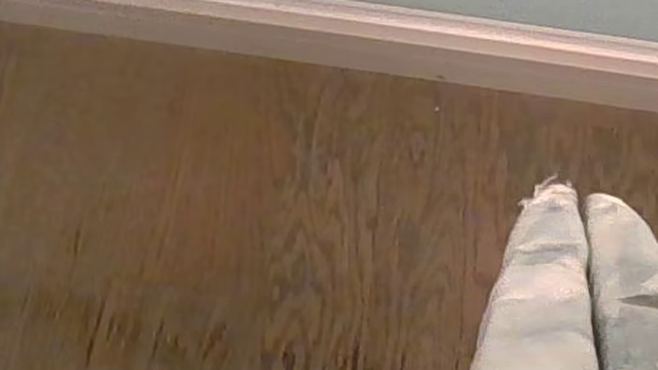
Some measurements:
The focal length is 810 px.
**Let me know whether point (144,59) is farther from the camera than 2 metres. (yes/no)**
no

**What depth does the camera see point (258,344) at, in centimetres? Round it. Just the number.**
69

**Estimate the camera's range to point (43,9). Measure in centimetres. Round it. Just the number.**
81

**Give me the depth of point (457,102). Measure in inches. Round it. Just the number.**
29

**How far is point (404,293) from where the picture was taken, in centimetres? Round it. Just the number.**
68

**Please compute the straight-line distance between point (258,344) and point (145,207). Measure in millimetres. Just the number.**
160

